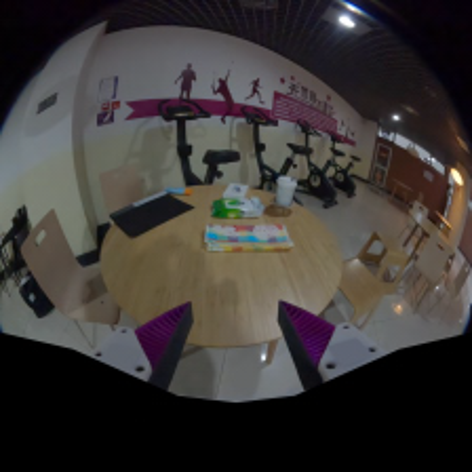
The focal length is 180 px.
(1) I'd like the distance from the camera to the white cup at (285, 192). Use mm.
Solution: 764 mm
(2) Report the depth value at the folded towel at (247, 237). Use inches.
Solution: 23.9 in
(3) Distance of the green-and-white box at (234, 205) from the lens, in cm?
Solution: 74.5 cm
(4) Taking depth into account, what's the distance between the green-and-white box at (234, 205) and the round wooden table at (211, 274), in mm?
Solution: 357 mm
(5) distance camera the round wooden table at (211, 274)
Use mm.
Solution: 475 mm
